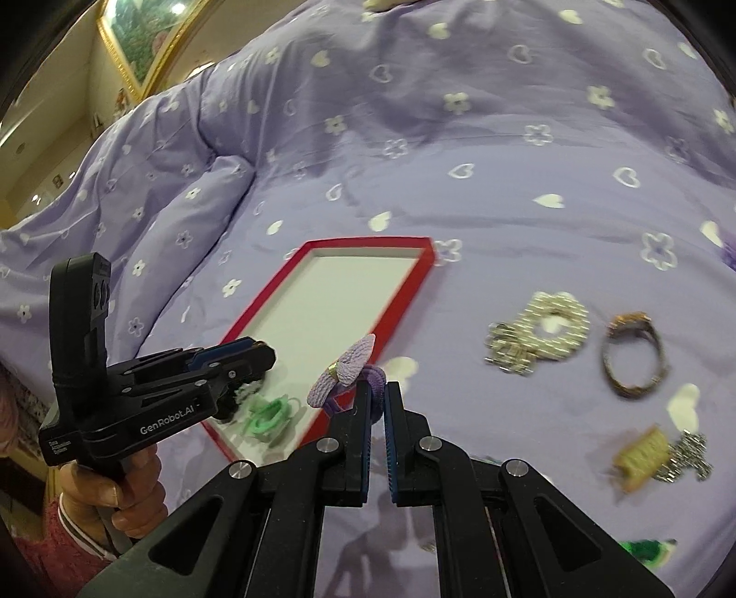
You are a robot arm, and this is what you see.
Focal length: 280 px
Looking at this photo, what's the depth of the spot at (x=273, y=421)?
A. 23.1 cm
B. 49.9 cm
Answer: A. 23.1 cm
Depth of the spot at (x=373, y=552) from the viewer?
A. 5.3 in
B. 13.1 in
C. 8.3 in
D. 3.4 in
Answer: A. 5.3 in
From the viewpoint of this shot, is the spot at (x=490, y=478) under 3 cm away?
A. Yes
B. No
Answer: B. No
